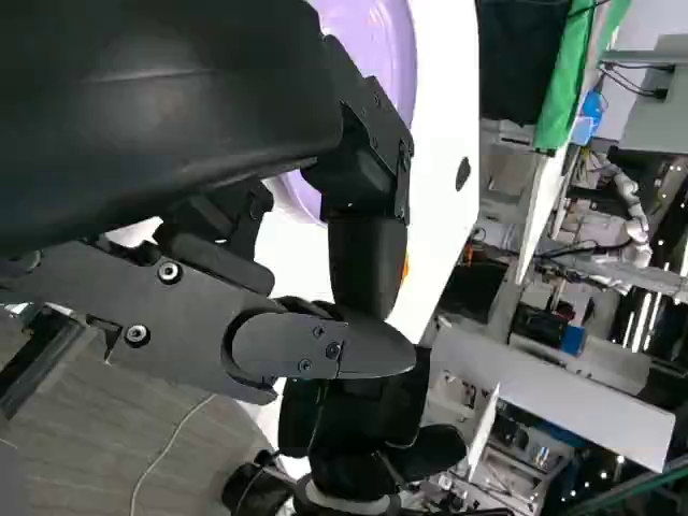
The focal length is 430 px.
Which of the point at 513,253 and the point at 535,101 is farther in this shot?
the point at 513,253

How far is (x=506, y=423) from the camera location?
3961mm

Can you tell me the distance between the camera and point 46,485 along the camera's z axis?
97.3 centimetres

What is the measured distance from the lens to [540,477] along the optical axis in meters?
3.838

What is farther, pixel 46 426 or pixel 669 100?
pixel 669 100

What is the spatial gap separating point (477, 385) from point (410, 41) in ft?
9.994

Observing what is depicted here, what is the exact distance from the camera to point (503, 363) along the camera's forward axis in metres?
3.032

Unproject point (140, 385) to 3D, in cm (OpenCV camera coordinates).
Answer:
(-56.2, 33.9, 113.0)

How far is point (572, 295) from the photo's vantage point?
4296 millimetres

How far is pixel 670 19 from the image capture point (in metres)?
1.828

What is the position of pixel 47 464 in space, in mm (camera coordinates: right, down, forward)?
(-693, 474, 961)

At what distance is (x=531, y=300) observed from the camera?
4.418m

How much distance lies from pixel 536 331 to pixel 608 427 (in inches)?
70.41

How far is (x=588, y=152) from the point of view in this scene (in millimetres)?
2568

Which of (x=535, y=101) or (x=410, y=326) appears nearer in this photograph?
(x=410, y=326)

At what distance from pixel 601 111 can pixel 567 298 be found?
343.1 centimetres

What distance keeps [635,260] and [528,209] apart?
128.4 cm

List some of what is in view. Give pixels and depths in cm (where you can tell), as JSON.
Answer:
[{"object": "plate", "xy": [376, 43], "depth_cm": 34.7}, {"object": "bread", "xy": [404, 269]}]
